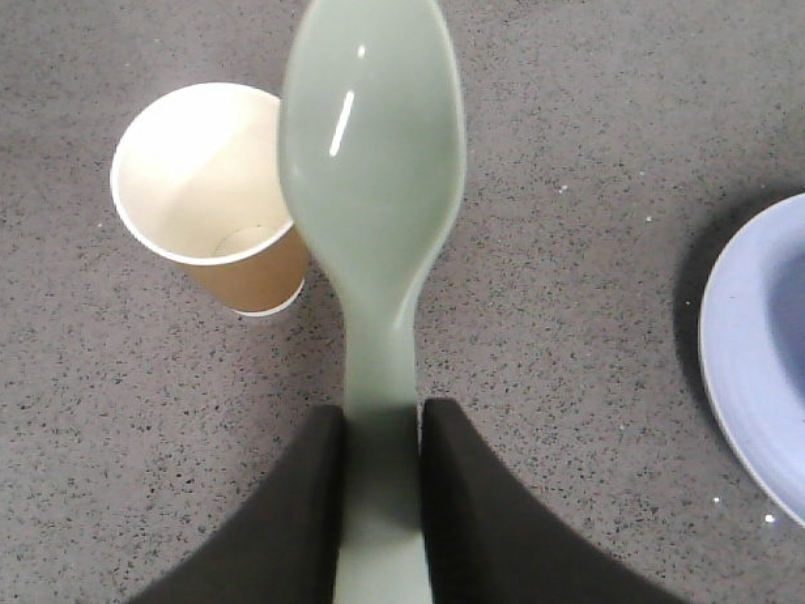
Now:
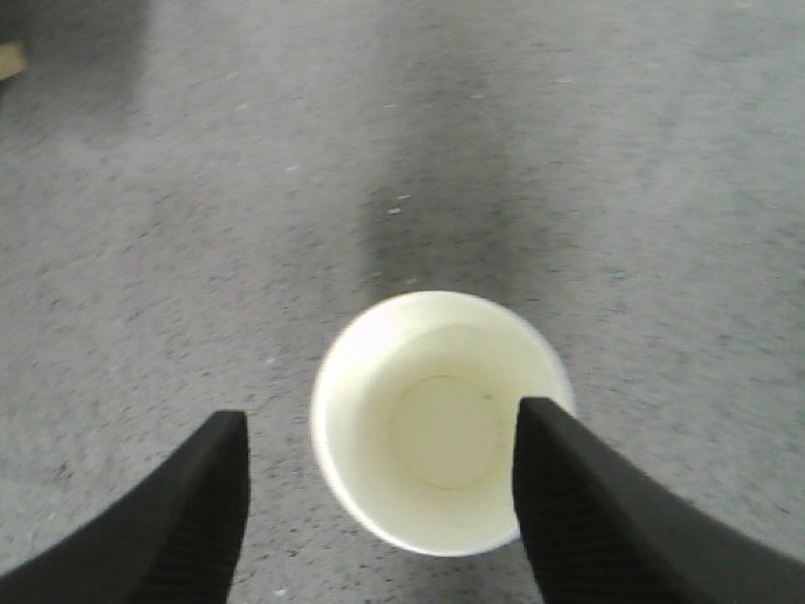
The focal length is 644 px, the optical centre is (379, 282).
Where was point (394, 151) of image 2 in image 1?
[215, 47]
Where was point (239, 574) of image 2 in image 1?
[74, 396]
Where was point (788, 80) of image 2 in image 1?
out of view
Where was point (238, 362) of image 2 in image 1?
[73, 223]
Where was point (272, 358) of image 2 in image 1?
[105, 218]
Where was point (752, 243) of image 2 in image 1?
[503, 112]
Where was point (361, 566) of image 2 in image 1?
[187, 377]
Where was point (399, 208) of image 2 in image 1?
hidden
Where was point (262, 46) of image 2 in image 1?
out of view
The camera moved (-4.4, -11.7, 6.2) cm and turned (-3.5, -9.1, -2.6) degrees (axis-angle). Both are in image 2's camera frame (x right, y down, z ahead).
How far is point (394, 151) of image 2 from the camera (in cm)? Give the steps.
In image 1: (215, 47)
Lens distortion: small
Corrected for the turn = (215, 47) rotated by (3.5, 9.1, 2.6) degrees = (329, 3)
Parallax in y = 3 - 151 = -148 px
Pixels from centre = 3 - 282 = -279 px
Depth = (focal length * move down - pixels from centre * move ahead) / parallax = (644 * (-11.7) - (-279) * 6.2) / (-148) = (-7534.8 - (-1729.8)) / (-148) = -5805 / (-148) = 39.2 cm
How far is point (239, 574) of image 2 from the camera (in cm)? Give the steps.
In image 1: (74, 396)
Lens distortion: small
Corrected for the turn = (74, 396) rotated by (3.5, 9.1, 2.6) degrees = (190, 340)
Parallax in y = 340 - 574 = -234 px
Pixels from centre = 340 - 282 = 58 px
Depth = (focal length * move down - pixels from centre * move ahead) / parallax = (644 * (-11.7) - 58 * 6.2) / (-234) = (-7534.8 - 359.6) / (-234) = -7894.4 / (-234) = 33.7 cm
